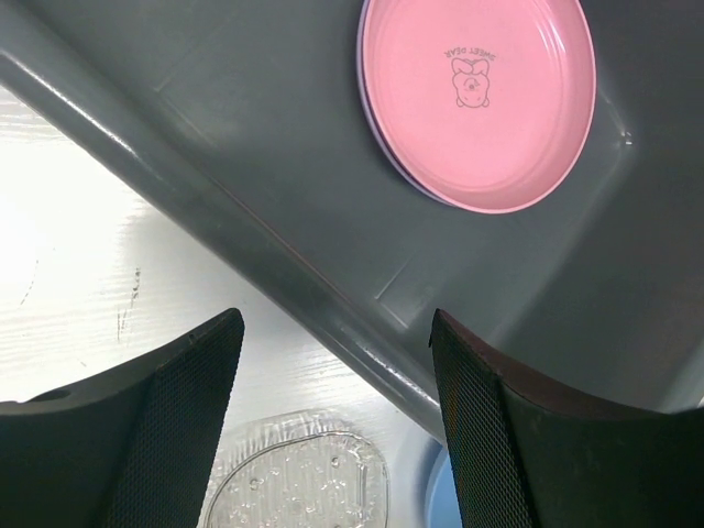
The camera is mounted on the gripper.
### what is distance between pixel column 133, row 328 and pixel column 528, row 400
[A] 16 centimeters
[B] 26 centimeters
B

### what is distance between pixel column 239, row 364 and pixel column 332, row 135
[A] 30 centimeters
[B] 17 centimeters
B

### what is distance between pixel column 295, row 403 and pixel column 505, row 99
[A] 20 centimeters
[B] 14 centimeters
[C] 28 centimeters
C

